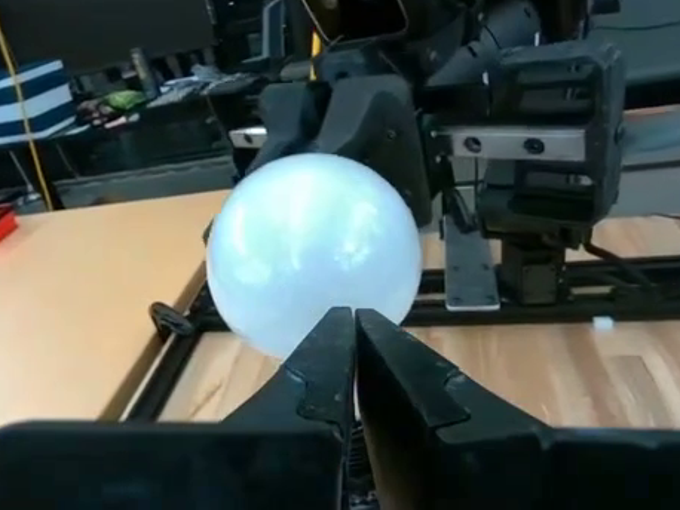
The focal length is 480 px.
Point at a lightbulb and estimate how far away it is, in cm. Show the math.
Position in the image: (314, 243)
Edge pixels: (209, 281), (411, 218)
Size in pixels = √((411 − 209)² + (281 − 218)²) = 212 px
Real size ≈ 6.1 cm
Distance = focal length × real size / size in pixels = 480 × 6.1 / 212 = 13.8 cm
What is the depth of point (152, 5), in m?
2.972
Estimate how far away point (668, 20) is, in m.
0.755
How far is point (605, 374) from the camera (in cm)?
39.0
